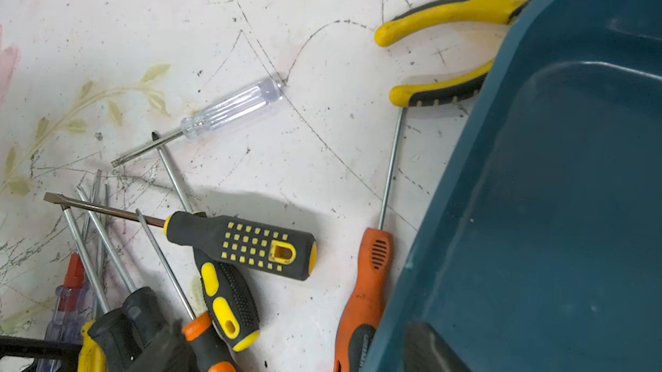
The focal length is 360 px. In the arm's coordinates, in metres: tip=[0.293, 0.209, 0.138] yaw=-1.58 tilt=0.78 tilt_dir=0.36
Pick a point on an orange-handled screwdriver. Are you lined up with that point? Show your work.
Orange-handled screwdriver: at (365, 297)
Where the gripper would land if lowered straight down: (359, 294)
Gap right in the picture ≈ 0.003 m
Gap up in the picture ≈ -0.001 m
Picture right, in the arm's axes = (cos(yaw), sin(yaw)) = (cos(-1.58), sin(-1.58)) = (-0.009, -1.000)
Picture up, in the arm's axes = (-sin(yaw), cos(yaw)) = (1.000, -0.009)
Move = gap right × picture right + gap up × picture up = 0.003 × (-0.009, -1.000) + (-0.001) × (1.000, -0.009) = (-0.001, -0.003) m
Target = tip + move = (0.293, 0.209) + (-0.001, -0.003) = (0.292, 0.206) m
Distance to move = √((-0.001)² + (-0.003)²) = 0.003 m
Lined up (within 0.02 m)? 0.003 < 0.02, so yes
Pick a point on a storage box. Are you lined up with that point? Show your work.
Storage box: at (644, 241)
Where the gripper would land if lowered straight down: (359, 294)
Gap right in the picture ≈ 0.133 m
Gap up in the picture ≈ 0.026 m
Picture right, in the arm's axes = (cos(yaw), sin(yaw)) = (cos(-1.58), sin(-1.58)) = (-0.009, -1.000)
Picture up, in the arm's axes = (-sin(yaw), cos(yaw)) = (1.000, -0.009)
Move = gap right × picture right + gap up × picture up = 0.133 × (-0.009, -1.000) + 0.026 × (1.000, -0.009) = (0.025, -0.133) m
Target = tip + move = (0.293, 0.209) + (0.025, -0.133) = (0.318, 0.076) m
Distance to move = √(0.025² + (-0.133)²) = 0.135 m
Lined up (within 0.02 m)? 0.135 ≥ 0.02, so no
